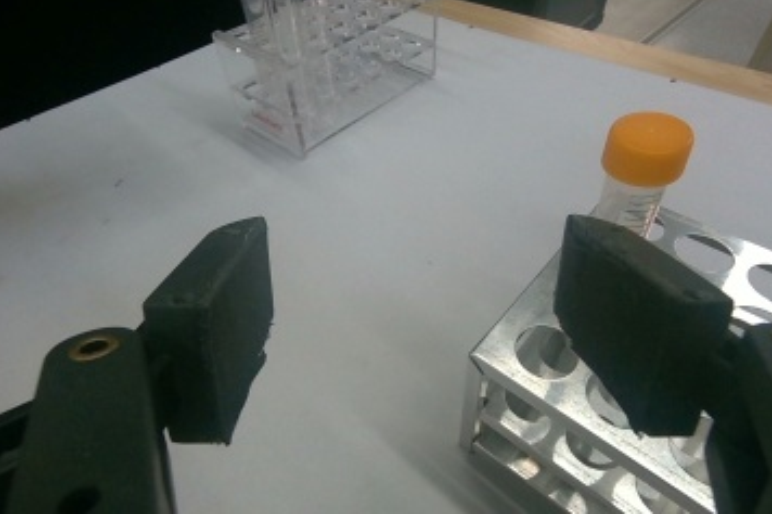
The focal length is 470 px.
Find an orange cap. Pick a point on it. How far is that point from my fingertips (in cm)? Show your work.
Where the fingertips would meet: pixel (418, 289), depth: about 11.2 cm
Orange cap: pixel (651, 139), depth: about 12.3 cm
Forward = object depth - fingertip depth = 12.3 - 11.2 = 1.1 cm
Right of the fingertips: about 6.3 cm
Down from the fingertips: about -3.9 cm
Distance = sqrt(forward^2 + right^2 + down^2) = sqrt(1.1^2 + 6.3^2 + (-3.9)^2) = 7.5 cm
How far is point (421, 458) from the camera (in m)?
0.195
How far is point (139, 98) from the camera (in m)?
0.420
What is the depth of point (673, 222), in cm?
17.6
